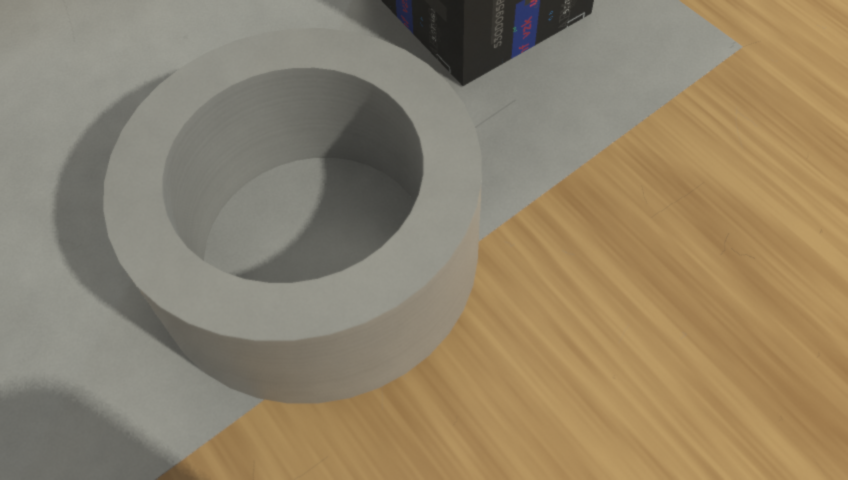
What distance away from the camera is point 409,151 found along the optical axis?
0.27 m

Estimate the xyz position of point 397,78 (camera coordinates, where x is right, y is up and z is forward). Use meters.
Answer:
(-0.008, 0.050, 0.263)

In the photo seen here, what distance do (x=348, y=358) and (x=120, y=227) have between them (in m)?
0.07

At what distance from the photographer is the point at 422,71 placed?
0.26 meters

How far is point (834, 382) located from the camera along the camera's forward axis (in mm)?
260

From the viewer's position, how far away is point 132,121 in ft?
0.84

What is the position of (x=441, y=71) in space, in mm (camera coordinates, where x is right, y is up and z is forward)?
(7, 65, 327)

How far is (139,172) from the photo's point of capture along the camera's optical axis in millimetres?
248

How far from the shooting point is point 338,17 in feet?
1.12

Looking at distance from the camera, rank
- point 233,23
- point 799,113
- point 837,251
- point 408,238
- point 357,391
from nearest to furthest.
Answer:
point 408,238 → point 357,391 → point 837,251 → point 799,113 → point 233,23

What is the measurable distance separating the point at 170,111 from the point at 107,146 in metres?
0.07

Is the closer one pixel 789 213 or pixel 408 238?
pixel 408 238

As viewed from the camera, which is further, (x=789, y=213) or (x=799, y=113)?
(x=799, y=113)

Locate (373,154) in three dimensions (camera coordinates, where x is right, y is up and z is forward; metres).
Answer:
(-0.018, 0.030, 0.297)

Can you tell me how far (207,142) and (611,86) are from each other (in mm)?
151

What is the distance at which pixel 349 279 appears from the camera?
228 mm

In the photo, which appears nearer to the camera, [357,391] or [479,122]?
[357,391]

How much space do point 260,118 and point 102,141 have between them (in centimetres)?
7.3

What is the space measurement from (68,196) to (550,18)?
0.19m

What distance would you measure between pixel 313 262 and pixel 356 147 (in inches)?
1.73

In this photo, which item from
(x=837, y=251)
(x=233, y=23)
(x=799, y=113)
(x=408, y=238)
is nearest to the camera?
(x=408, y=238)

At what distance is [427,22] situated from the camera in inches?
12.53

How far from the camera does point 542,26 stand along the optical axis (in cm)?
32.4
